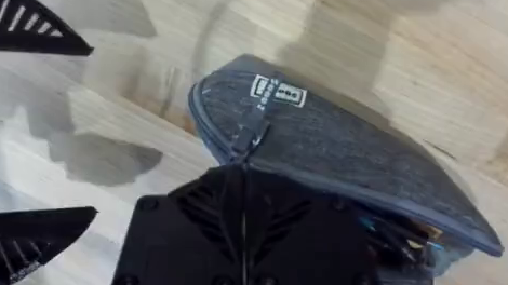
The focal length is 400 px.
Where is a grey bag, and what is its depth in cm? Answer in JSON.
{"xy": [269, 124], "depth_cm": 25.0}
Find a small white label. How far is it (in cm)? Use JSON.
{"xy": [291, 94], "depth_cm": 26.8}
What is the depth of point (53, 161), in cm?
36.4
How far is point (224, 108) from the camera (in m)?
0.261
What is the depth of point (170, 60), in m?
0.319
